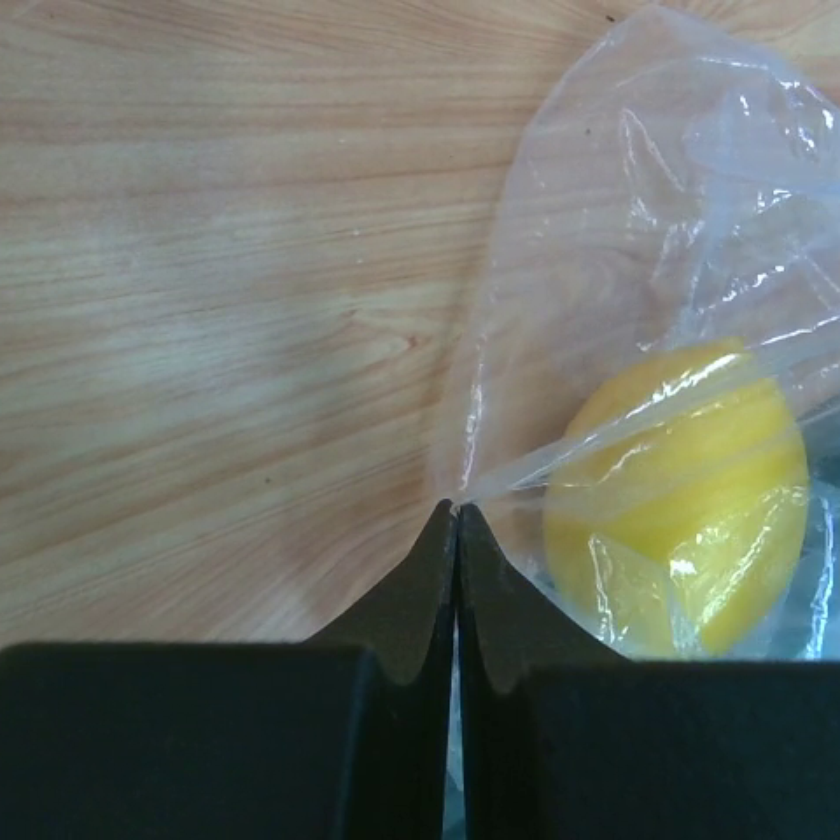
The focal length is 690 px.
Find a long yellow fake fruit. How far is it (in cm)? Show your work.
Location: (685, 515)
Edges: (676, 352), (676, 648)
Apparent size = 648 - 352 = 296 px
Actual size ≈ 7.7 cm
Depth = focal length × actual size / apparent size = 690 × 7.7 / 296 = 17.9 cm
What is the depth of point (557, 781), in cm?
2.9
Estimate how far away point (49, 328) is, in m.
0.112
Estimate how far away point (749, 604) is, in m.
0.175
